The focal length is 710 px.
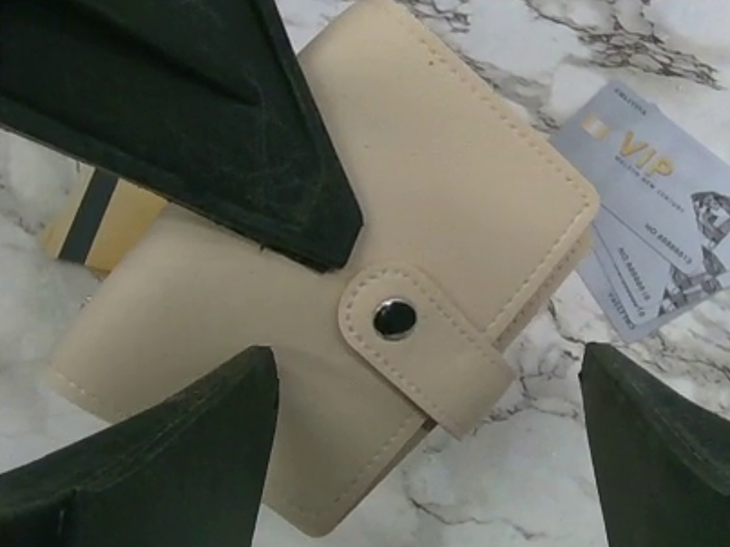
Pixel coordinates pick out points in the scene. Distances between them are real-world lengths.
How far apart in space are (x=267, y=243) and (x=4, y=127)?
0.158 ft

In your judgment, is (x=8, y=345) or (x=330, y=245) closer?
(x=330, y=245)

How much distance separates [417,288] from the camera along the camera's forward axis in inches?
5.98

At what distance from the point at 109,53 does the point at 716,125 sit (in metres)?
0.273

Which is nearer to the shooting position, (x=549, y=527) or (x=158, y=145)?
(x=158, y=145)

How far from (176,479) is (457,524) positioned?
19.9cm

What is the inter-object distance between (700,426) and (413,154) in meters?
0.083

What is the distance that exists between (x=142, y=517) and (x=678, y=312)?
25.3 centimetres

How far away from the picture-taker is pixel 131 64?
132 mm

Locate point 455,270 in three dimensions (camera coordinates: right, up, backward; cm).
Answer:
(2.0, 0.1, -15.5)

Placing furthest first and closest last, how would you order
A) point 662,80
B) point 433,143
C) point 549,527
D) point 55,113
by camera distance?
point 662,80 > point 549,527 > point 433,143 > point 55,113

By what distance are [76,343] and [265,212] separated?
0.147 feet

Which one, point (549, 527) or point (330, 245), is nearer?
point (330, 245)

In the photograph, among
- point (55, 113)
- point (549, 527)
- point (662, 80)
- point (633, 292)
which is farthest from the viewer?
point (662, 80)

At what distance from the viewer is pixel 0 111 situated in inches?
4.68

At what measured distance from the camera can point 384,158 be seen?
15.0 cm

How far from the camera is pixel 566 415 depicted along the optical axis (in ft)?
0.914

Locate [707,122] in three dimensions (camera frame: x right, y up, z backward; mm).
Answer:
(157, 70, -309)

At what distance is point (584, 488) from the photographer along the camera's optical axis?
0.883 ft

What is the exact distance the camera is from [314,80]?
0.147 meters

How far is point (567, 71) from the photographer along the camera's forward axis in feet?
1.071

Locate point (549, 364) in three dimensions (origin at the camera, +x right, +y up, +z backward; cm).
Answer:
(7.6, -3.8, -28.6)

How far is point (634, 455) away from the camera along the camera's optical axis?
9.5cm
